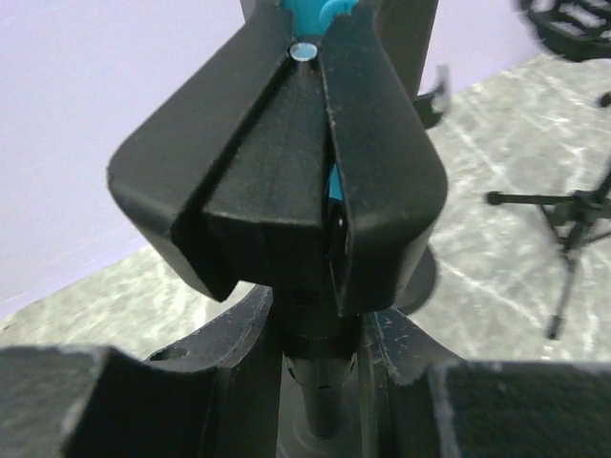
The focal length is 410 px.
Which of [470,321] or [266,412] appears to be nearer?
[266,412]

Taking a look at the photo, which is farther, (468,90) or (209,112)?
(468,90)

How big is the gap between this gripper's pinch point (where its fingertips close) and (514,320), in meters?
0.30

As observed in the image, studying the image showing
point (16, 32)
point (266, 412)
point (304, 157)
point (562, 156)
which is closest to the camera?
point (304, 157)

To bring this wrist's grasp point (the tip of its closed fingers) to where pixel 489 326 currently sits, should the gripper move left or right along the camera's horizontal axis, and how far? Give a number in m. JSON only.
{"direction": "right", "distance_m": 0.164}

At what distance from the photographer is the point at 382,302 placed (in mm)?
65

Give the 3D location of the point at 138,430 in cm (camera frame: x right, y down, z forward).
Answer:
(-1.7, 2.0, 4.2)

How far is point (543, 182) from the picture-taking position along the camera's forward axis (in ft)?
1.59

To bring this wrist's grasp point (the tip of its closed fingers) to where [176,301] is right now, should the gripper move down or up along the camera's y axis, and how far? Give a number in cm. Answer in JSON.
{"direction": "down", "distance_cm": 5.3}

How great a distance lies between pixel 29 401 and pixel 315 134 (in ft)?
0.16

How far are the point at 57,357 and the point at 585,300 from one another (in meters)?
0.46

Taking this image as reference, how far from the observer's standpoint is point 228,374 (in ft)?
0.20

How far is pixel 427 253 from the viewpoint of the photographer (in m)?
0.42

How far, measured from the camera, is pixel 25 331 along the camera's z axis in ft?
1.34

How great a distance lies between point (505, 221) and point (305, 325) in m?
0.41

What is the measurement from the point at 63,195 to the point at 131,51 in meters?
0.14

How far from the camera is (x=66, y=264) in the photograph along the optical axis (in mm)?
432

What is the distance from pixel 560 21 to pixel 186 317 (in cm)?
39.5

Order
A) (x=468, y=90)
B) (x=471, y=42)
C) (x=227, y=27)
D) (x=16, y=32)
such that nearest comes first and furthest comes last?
(x=16, y=32), (x=227, y=27), (x=471, y=42), (x=468, y=90)

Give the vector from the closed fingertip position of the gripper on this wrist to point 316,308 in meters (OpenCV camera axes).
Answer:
(-0.005, 0.000, -0.052)

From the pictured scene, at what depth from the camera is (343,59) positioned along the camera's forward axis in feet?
0.24

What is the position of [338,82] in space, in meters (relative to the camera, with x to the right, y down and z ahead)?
(0.006, -0.024, 0.068)

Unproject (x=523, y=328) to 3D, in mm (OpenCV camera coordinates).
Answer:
(204, 93, 366)

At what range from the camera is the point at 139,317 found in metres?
0.41

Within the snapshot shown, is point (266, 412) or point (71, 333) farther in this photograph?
point (71, 333)

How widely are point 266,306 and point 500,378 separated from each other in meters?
0.08

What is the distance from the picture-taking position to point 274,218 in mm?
57
